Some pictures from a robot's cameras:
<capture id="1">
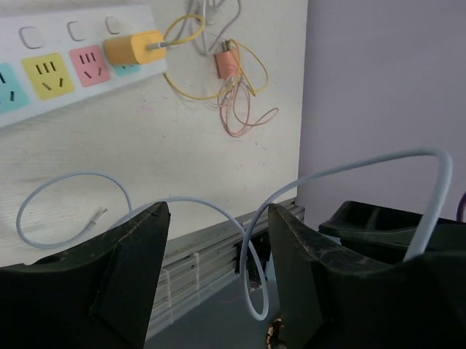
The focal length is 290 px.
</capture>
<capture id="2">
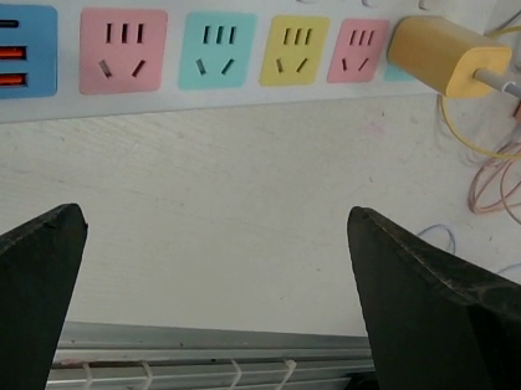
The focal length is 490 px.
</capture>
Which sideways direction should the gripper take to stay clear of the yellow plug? left
